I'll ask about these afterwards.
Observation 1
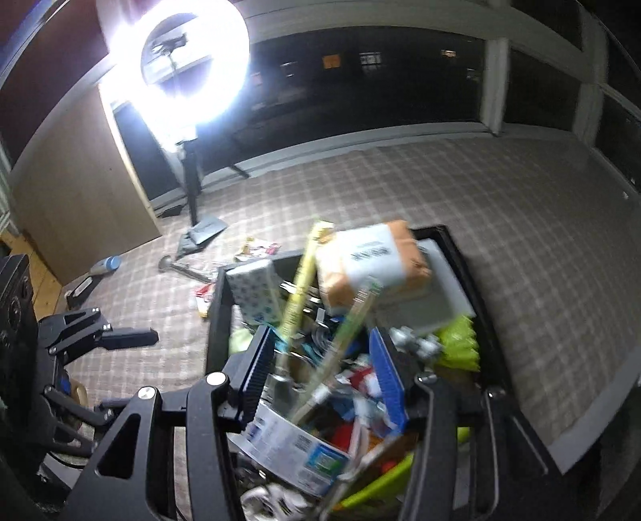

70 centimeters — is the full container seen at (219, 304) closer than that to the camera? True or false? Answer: True.
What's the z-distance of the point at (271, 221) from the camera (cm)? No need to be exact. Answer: 44
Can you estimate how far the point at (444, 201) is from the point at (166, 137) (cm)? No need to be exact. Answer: 60
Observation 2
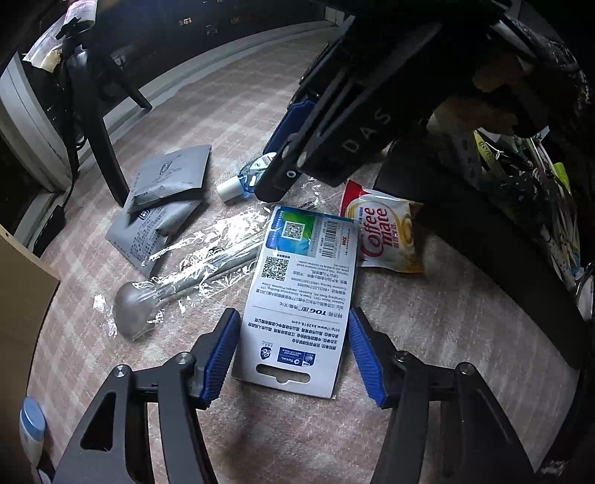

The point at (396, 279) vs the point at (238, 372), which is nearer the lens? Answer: point at (238, 372)
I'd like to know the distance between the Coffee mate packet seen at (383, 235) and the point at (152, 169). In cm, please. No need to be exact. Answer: 20
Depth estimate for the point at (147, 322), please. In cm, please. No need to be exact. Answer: 12
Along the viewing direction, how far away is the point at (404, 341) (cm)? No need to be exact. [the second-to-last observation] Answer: 20
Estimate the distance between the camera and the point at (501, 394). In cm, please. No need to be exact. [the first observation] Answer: 6
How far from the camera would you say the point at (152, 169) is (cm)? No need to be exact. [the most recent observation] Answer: 17
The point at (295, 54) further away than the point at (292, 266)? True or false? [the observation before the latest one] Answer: True.
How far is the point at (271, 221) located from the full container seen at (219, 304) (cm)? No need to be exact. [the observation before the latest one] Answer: 20
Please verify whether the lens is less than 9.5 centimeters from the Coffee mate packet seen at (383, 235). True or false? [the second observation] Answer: False.
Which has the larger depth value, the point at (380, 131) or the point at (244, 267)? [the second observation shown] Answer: point at (244, 267)
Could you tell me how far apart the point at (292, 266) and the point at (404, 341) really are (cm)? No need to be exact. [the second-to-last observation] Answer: 18
